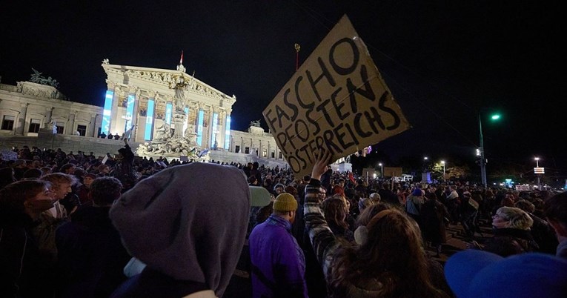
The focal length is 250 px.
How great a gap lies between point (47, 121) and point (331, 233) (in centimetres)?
5168

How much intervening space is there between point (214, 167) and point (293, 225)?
404cm

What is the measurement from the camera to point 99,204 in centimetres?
235

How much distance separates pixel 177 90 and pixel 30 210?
1476 inches

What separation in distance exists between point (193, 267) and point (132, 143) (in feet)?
112

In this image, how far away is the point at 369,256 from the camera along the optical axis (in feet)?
4.30

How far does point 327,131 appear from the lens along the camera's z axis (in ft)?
8.13

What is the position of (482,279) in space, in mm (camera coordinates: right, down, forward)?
(529, 347, 653)

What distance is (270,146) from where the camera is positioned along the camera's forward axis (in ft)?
205

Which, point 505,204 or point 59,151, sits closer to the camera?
point 505,204

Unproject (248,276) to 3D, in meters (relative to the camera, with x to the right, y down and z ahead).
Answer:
(-0.71, 2.59, 5.01)

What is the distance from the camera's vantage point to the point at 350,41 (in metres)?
2.17

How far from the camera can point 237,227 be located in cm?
94

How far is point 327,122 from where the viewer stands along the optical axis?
247cm

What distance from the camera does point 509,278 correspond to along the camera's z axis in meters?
0.58

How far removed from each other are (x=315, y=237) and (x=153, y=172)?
9.65 metres

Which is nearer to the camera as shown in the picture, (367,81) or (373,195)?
(367,81)

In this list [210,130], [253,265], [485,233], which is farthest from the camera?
[210,130]

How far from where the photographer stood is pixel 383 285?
47.9 inches

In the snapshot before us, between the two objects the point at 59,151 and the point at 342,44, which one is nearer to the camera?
the point at 342,44

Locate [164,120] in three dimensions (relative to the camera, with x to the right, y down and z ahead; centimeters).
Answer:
(-1938, -466, 4022)

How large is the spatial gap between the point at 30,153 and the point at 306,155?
14.5m

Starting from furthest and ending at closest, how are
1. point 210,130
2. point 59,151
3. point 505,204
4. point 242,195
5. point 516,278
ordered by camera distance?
point 210,130 > point 59,151 > point 505,204 > point 242,195 > point 516,278
